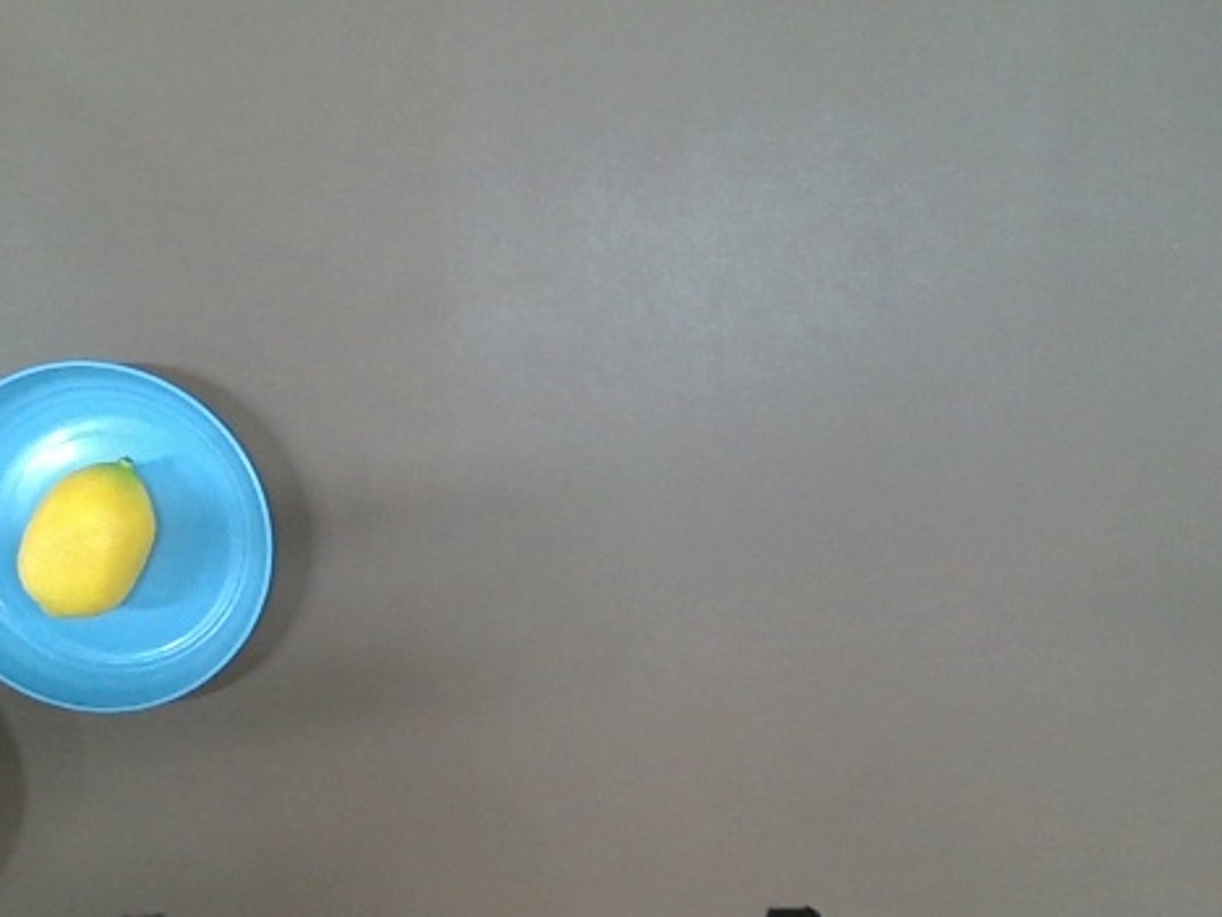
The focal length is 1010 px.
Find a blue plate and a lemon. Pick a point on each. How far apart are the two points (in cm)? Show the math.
Blue plate: at (53, 421), depth ≈ 57.2 cm
Lemon: at (90, 539), depth ≈ 52.7 cm
Offset in the image plane ≈ 7.9 cm
Depth offset = 57.2 − 52.7 = 4.5 cm
Total distance = √(offset in the image plane² + depth offset²) = √(7.9² + 4.5²) = 9.1 cm
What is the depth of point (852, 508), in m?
0.595
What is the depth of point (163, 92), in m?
0.549
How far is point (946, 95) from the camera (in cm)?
55.5
